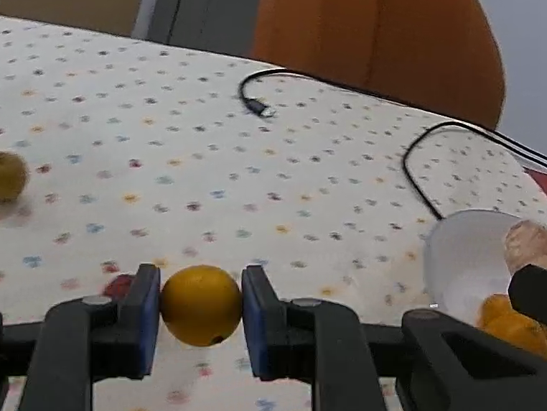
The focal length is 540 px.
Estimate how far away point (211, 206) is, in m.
0.315
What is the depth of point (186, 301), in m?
0.131
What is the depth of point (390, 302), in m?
0.279
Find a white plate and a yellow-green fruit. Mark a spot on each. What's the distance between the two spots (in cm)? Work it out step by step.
White plate: pixel (466, 269), depth ≈ 29.9 cm
Yellow-green fruit: pixel (0, 175), depth ≈ 25.9 cm
Offset in the image plane ≈ 27.4 cm
Depth offset = 29.9 - 25.9 = 4.0 cm
Straight-line distance = √(offset in the image plane² + depth offset²) = √(27.4² + 4.0²) = 27.7 cm
